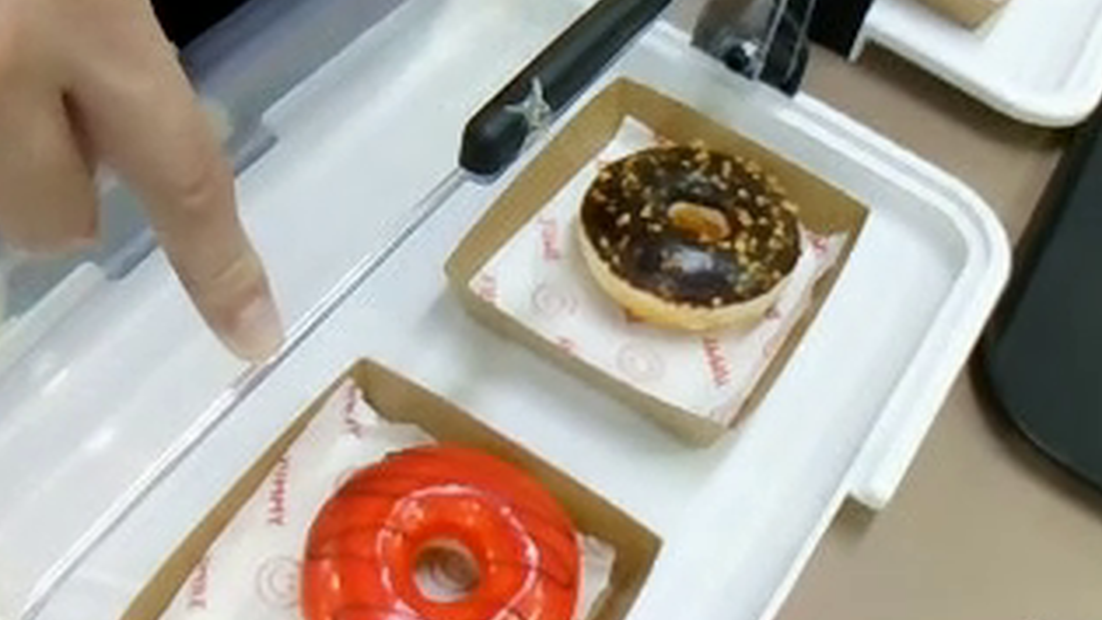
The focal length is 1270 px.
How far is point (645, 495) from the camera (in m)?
0.47
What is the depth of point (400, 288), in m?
0.52
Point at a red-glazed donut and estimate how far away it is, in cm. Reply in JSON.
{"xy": [442, 499], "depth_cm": 41.5}
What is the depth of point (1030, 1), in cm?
70.7
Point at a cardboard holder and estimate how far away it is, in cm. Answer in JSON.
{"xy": [397, 394], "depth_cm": 45.5}
